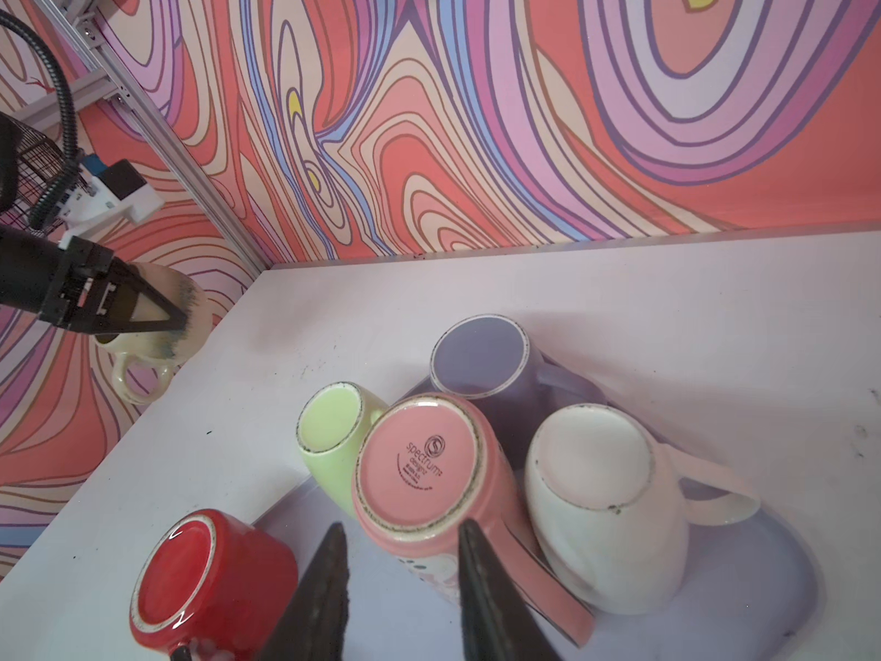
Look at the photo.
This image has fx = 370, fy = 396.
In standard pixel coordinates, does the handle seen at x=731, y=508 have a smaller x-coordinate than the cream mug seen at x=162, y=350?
no
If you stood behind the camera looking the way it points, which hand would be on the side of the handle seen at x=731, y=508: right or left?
right
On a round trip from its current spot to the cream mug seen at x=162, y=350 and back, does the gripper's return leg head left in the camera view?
no
